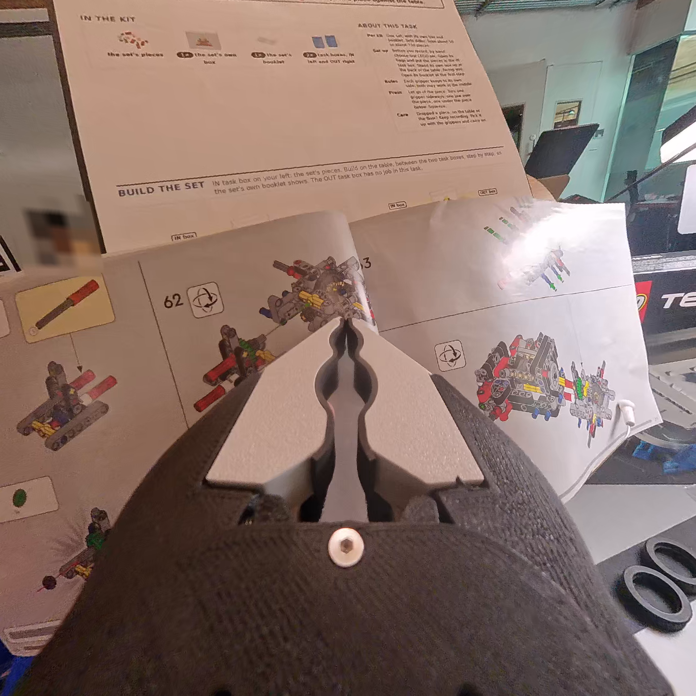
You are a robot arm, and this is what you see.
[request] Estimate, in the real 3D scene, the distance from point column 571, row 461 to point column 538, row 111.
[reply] About 5.509 m
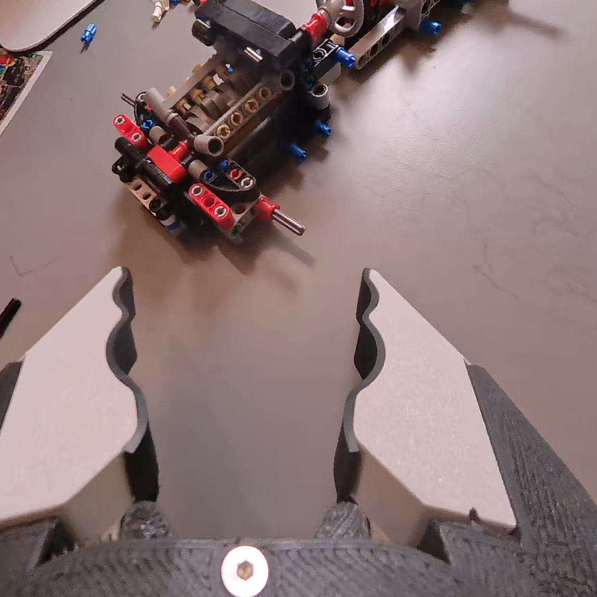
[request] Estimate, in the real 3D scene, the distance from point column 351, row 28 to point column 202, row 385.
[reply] About 0.158 m
